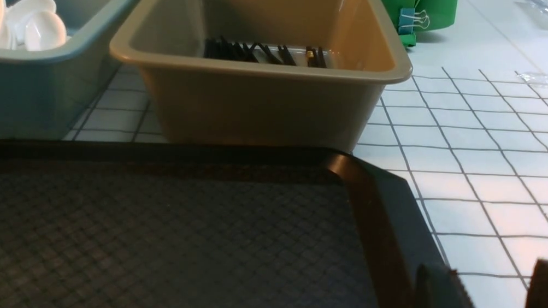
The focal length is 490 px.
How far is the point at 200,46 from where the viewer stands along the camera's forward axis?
59.8 cm

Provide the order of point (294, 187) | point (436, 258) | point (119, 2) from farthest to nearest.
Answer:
point (119, 2), point (294, 187), point (436, 258)

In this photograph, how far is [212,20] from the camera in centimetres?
61.1

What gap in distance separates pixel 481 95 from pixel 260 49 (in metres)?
0.265

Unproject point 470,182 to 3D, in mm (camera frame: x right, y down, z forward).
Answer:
(166, 24, 408)

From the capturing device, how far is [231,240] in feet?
1.061

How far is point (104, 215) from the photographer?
340mm

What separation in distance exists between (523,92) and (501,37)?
0.595 ft

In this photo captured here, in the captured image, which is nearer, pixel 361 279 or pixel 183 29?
pixel 361 279

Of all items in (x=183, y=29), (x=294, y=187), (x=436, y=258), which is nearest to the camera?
(x=436, y=258)

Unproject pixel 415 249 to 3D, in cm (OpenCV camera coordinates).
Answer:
(8.7, 5.9, 29.8)

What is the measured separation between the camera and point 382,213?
33.0 centimetres

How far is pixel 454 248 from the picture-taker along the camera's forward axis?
34.1 centimetres

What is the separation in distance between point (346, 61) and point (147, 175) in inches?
11.11

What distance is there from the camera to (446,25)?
65.8 cm

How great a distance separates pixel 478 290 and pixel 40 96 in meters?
0.342

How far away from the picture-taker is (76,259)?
0.308 metres

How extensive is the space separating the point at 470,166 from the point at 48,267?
33.6 centimetres

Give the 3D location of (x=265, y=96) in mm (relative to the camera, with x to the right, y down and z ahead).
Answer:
(-7, -44, 381)

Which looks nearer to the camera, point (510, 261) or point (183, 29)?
point (510, 261)

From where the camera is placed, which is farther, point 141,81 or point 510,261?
point 141,81

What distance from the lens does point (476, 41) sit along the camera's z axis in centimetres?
69.3

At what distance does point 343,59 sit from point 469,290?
0.336m
